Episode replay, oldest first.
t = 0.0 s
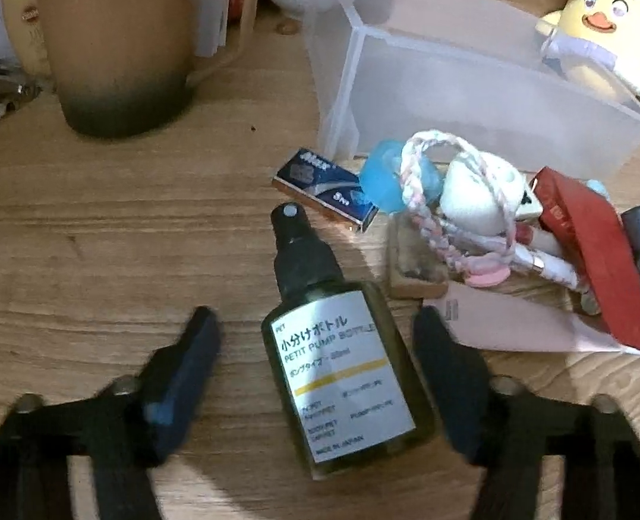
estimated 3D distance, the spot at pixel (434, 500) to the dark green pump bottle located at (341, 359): 75 millimeters.
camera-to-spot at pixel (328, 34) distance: 172 millimeters.
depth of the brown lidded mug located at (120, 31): 122 millimeters.
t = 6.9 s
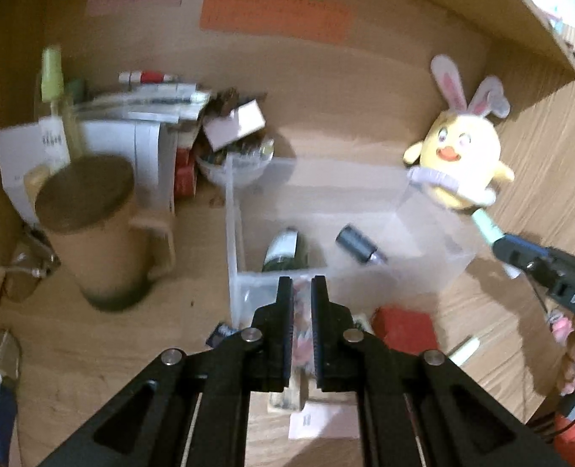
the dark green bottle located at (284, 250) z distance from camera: 219 millimeters.
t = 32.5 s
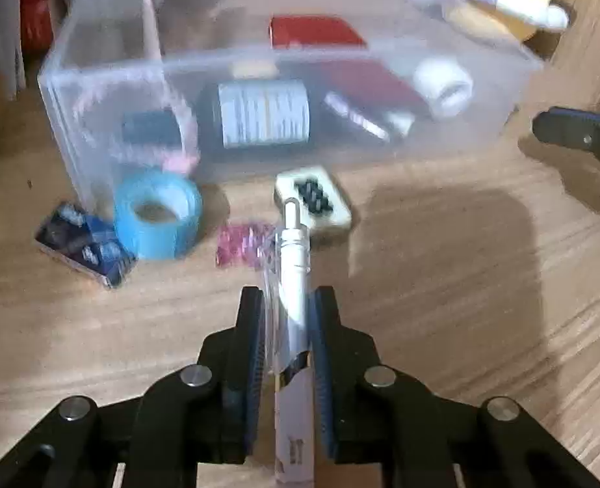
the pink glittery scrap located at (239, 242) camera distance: 175 millimeters.
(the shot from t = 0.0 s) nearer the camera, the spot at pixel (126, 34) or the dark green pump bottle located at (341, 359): The dark green pump bottle located at (341, 359).
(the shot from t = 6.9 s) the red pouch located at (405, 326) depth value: 207 millimeters.
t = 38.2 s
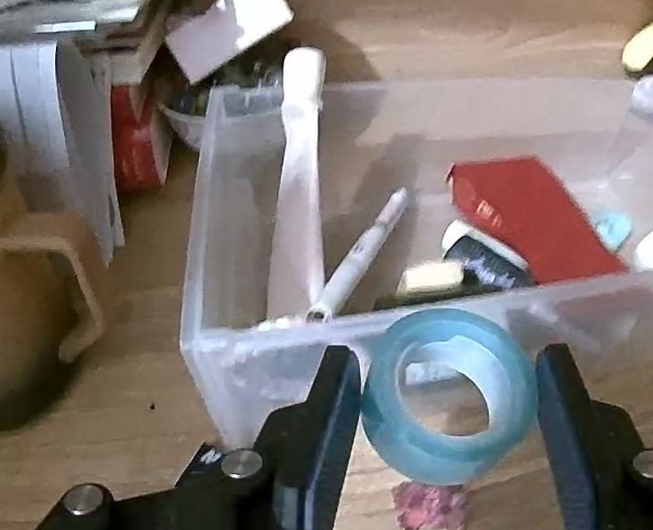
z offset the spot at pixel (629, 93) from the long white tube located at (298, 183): 43 millimeters.
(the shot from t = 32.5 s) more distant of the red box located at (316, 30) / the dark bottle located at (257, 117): The red box.
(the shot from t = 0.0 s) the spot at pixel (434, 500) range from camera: 108 millimeters.
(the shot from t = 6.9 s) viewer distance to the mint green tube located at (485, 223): 178 millimeters.
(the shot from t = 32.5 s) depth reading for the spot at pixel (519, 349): 165 millimeters.
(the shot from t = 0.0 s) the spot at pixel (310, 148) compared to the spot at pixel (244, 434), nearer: The spot at pixel (244, 434).
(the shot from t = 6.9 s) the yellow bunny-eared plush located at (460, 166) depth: 343 millimeters.
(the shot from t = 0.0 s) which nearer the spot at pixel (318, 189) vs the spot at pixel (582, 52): The spot at pixel (318, 189).
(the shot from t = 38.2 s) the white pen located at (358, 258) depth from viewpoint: 248 millimeters.
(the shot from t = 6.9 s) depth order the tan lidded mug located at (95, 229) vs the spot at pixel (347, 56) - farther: The spot at pixel (347, 56).
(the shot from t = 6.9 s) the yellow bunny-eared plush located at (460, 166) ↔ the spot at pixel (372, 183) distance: 168 millimeters.
